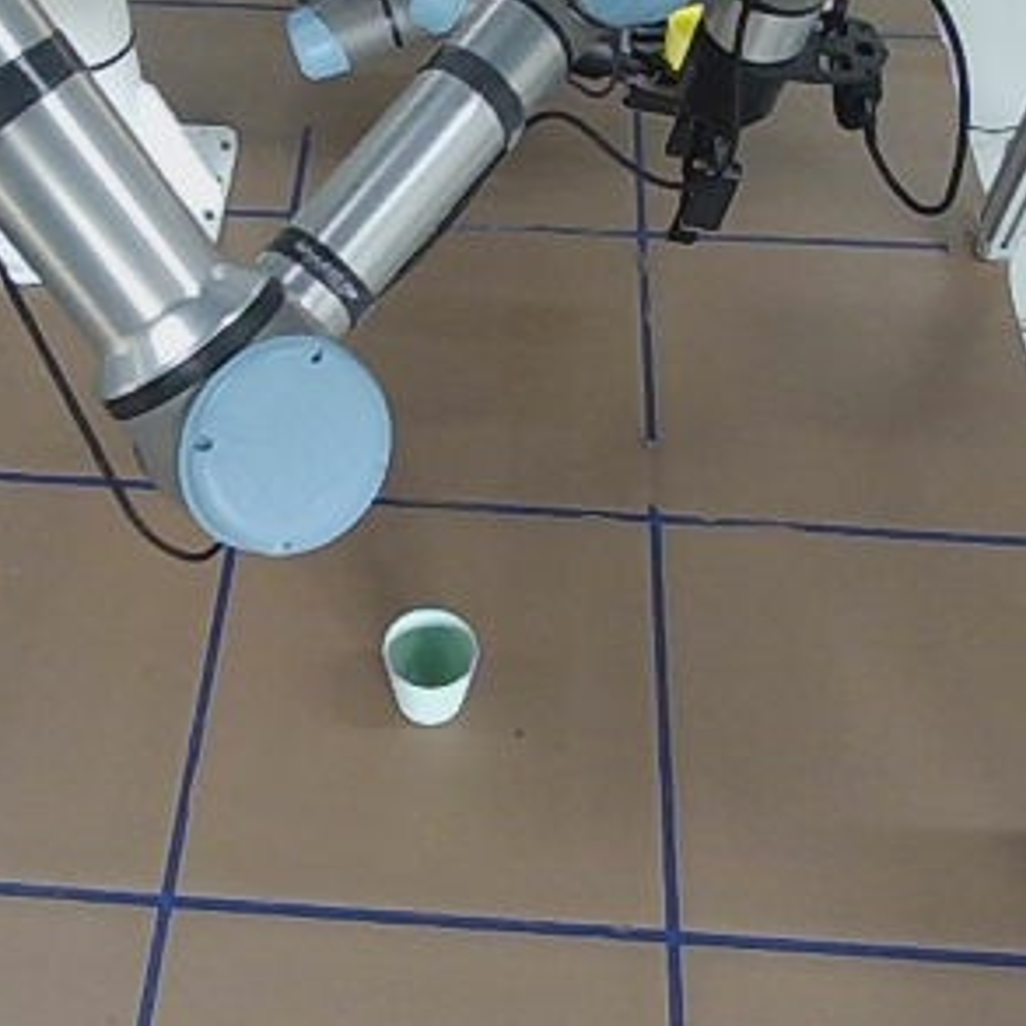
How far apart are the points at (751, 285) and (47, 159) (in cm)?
97.5
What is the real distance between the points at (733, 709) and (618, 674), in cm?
10.3
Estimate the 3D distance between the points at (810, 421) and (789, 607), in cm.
22.6
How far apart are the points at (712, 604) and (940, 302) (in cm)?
48.5
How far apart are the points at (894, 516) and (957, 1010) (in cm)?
46.4
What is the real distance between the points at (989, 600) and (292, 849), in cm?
67.1
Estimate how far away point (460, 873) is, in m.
1.035
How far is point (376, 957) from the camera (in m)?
0.999
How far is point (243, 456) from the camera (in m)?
0.659
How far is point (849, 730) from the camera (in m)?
1.113
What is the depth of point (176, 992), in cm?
98.2
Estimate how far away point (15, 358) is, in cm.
135.5
